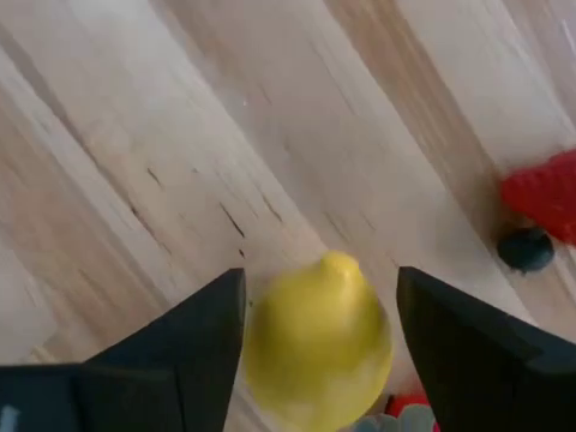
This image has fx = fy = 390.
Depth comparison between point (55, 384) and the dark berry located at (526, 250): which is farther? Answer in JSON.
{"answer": "dark berry located at (526, 250)"}
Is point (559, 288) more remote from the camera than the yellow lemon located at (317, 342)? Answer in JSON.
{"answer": true}
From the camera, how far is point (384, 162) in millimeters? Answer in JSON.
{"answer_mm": 129}
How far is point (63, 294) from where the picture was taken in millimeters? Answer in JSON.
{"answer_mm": 138}
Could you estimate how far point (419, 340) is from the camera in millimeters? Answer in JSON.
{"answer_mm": 91}
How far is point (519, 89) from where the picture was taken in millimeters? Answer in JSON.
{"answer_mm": 124}
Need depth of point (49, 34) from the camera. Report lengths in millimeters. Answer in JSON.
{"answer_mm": 123}
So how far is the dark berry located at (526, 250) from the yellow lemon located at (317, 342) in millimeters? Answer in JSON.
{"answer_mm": 76}
